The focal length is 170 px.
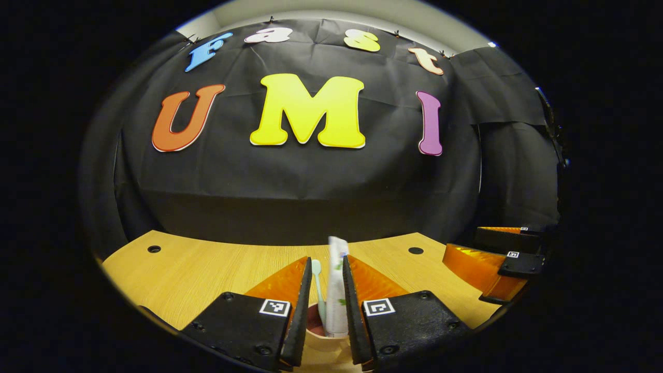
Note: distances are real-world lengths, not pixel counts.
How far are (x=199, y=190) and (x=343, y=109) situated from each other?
508 millimetres

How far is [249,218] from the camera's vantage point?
0.413 m

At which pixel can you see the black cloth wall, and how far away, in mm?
[310,191], 448 mm

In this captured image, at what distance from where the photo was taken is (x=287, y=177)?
1.415ft

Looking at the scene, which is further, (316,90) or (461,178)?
(461,178)

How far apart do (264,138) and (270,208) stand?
0.715 feet

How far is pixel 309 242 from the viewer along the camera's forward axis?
0.471 metres

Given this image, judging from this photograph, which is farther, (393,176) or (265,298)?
(393,176)

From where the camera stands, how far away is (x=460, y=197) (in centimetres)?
52.7

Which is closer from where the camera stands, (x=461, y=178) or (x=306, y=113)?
(x=306, y=113)

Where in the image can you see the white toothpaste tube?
(336, 290)

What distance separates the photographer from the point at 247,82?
380 mm

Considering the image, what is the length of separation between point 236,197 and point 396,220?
51.4 cm

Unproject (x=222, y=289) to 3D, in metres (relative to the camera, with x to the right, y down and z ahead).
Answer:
(-0.204, 0.217, 0.213)

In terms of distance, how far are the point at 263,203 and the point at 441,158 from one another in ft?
2.133

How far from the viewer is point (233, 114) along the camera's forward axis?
0.383 metres

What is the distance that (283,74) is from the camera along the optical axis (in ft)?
1.305

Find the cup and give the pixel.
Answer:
(323, 341)

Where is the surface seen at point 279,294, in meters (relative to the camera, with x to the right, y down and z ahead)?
(-0.029, 0.070, 0.077)

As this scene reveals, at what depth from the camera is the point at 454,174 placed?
523 mm
